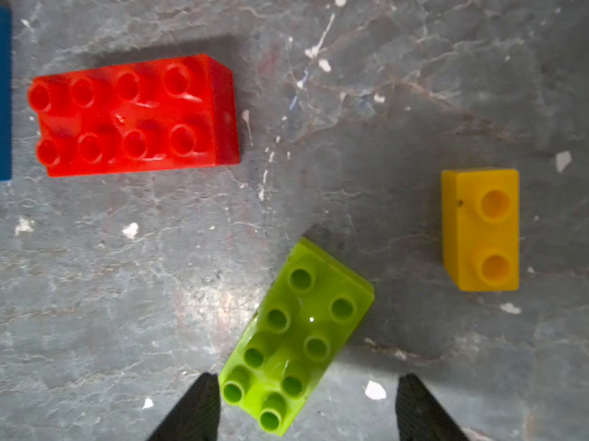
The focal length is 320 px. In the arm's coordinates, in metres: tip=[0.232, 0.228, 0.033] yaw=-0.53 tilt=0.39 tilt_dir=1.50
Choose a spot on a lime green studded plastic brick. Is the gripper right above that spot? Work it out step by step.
Lime green studded plastic brick: pixel (318, 301)
Spot straight below the gripper: (321, 365)
Error right in the image ≈ -0.001 m
Error up in the image ≈ 0.020 m
Image right, in the arm's axes = (cos(yaw), sin(yaw)) = (cos(-0.53), sin(-0.53)) = (0.863, -0.506)
Image up, in the arm's axes = (-sin(yaw), cos(yaw)) = (0.506, 0.863)
Move = error right × image right + error up × image up = -0.001 × (0.863, -0.506) + 0.020 × (0.506, 0.863) = (0.009, 0.018) m
Target = tip + move = (0.232, 0.228) + (0.009, 0.018) = (0.241, 0.246) m
Distance to move = √(0.009² + 0.018²) = 0.02012 m
Lined up (within 0.02 m)? 0.02012 ≥ 0.02, so no
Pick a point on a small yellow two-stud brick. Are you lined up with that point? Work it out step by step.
Small yellow two-stud brick: pixel (480, 201)
Spot straight below the gripper: (321, 365)
Error right in the image ≈ 0.044 m
Error up in the image ≈ 0.052 m
Image right, in the arm's axes = (cos(yaw), sin(yaw)) = (cos(-0.53), sin(-0.53)) = (0.863, -0.506)
Image up, in the arm's axes = (-sin(yaw), cos(yaw)) = (0.506, 0.863)
Move = error right × image right + error up × image up = 0.044 × (0.863, -0.506) + 0.052 × (0.506, 0.863) = (0.064, 0.023) m
Target = tip + move = (0.232, 0.228) + (0.064, 0.023) = (0.296, 0.251) m
Distance to move = √(0.064² + 0.023²) = 0.068 m
Lined up (within 0.02 m)? 0.068 ≥ 0.02, so no
